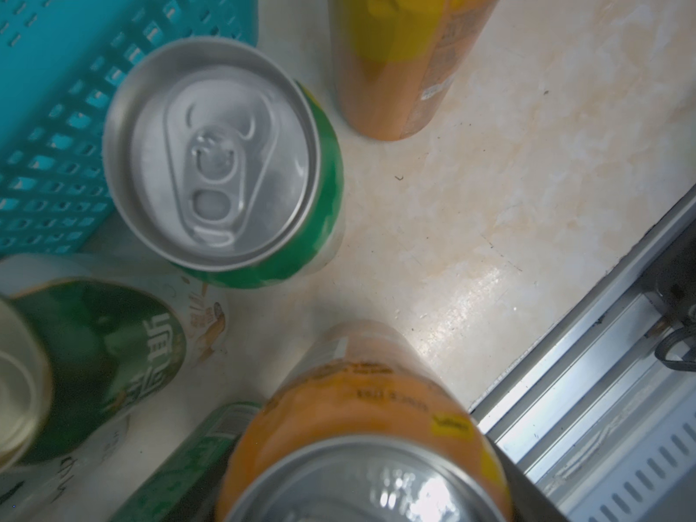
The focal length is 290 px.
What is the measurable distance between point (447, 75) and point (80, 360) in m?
0.16

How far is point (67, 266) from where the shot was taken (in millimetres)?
95

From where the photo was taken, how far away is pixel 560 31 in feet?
0.61

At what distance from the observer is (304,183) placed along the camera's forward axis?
7.8 cm

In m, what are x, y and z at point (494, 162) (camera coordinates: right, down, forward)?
(0.094, -0.058, 0.188)

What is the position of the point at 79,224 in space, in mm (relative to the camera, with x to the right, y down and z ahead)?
(-144, -18, 161)

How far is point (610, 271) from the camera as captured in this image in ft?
0.63

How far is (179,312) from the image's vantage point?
0.13 metres

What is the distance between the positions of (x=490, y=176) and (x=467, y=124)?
0.03m

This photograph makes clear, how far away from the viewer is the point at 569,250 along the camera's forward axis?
0.19m

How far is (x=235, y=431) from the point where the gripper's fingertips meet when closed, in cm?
9.0

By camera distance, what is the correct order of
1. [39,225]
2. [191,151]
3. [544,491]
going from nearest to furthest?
[191,151]
[39,225]
[544,491]

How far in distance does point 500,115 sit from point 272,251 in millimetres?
181

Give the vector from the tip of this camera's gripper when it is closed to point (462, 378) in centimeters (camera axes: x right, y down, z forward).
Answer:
(7.5, 1.9, 9.8)

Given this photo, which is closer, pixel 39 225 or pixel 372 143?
pixel 39 225

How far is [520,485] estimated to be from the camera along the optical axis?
64 millimetres

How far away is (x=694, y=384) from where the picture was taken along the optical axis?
19.0 cm

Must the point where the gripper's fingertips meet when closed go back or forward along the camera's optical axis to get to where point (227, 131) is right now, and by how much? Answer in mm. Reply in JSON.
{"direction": "back", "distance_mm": 17}

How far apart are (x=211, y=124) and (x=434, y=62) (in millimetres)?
85

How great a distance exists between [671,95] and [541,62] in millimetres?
88

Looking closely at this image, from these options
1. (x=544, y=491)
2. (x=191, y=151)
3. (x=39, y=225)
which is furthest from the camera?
(x=544, y=491)

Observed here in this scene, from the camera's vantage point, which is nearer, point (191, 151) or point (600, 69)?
point (191, 151)

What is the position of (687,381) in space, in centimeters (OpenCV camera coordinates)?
(23.2, 7.7, 19.0)

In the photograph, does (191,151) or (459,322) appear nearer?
(191,151)

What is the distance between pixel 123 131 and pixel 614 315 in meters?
0.27

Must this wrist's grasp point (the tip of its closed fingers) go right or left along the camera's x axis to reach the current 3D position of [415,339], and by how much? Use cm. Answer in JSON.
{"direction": "right", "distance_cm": 4.3}

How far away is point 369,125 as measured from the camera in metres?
0.17
